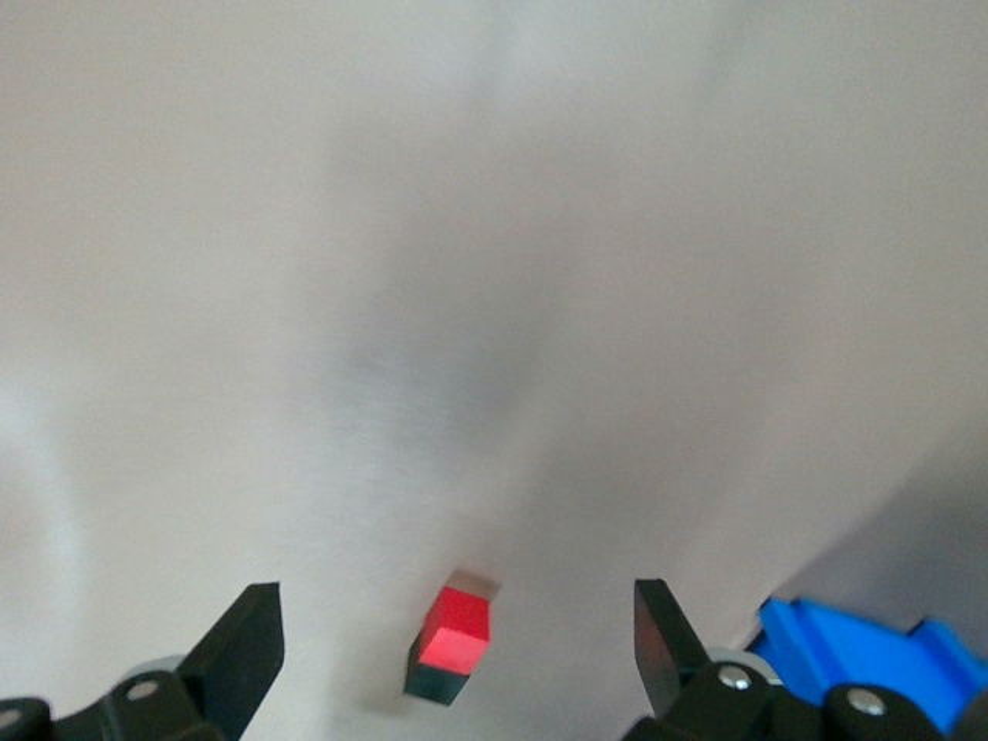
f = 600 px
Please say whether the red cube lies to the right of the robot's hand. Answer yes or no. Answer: no
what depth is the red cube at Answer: ~0.387 meters
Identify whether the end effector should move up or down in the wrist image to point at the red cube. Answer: down
